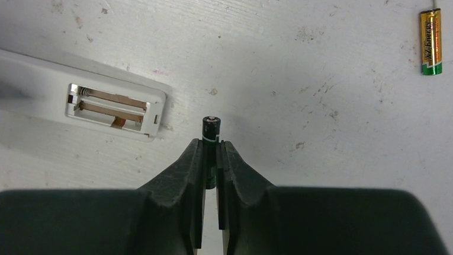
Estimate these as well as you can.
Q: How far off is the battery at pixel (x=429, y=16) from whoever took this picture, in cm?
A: roughly 16.5 centimetres
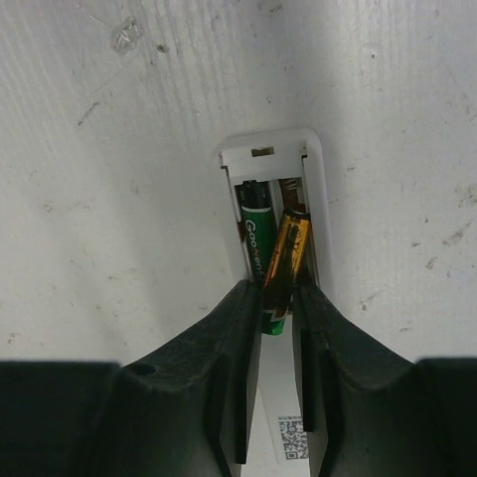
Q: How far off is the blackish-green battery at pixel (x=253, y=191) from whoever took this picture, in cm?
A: roughly 13.5 centimetres
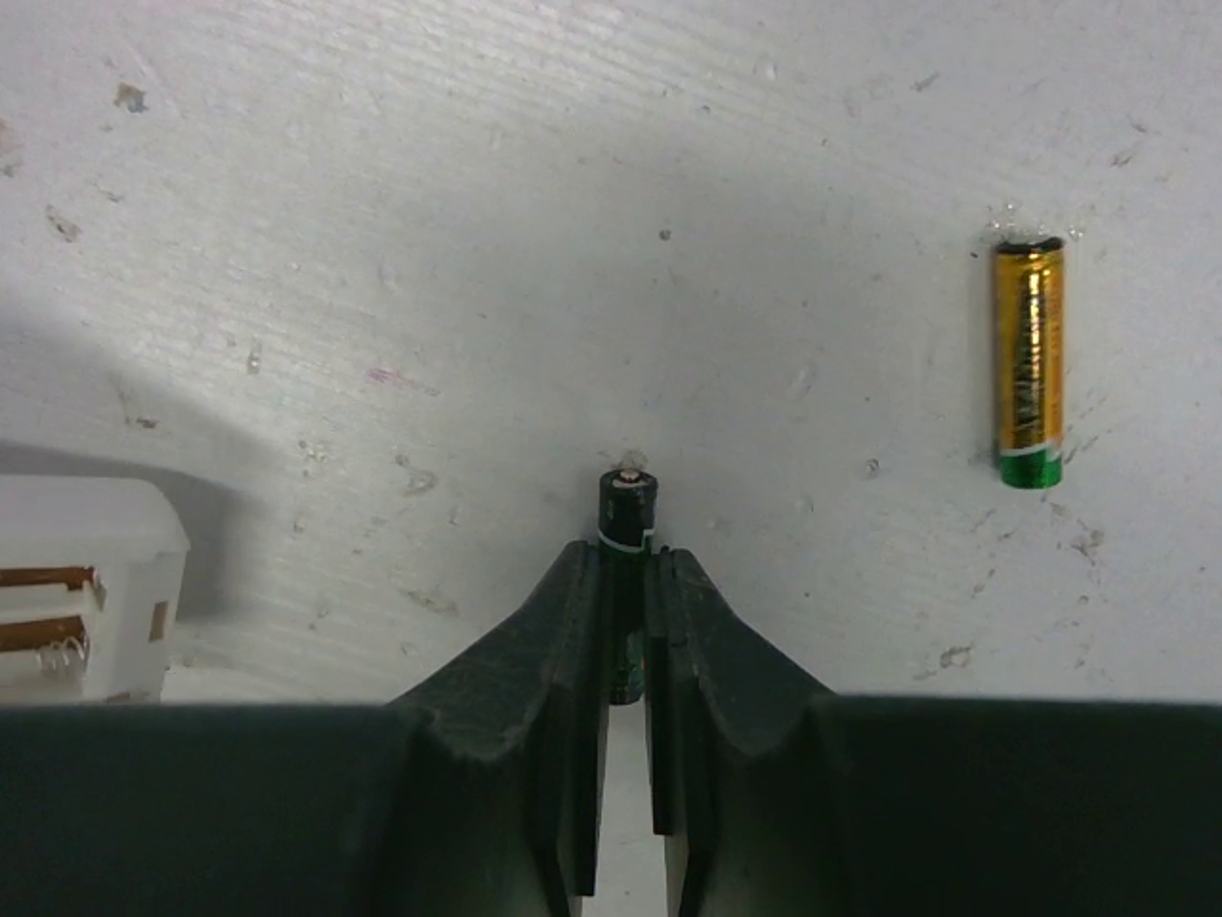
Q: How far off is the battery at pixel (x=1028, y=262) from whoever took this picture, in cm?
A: roughly 13.5 centimetres
